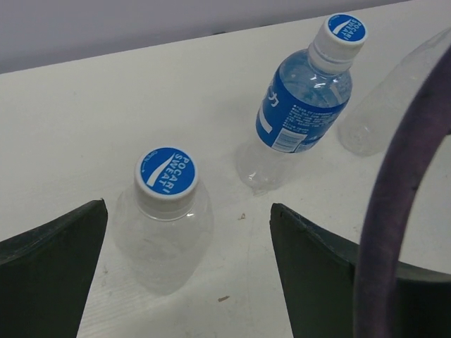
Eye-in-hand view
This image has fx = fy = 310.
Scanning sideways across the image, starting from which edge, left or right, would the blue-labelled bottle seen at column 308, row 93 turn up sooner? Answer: right
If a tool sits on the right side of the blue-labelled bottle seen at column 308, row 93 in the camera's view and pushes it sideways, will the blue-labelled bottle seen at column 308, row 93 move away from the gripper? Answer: no
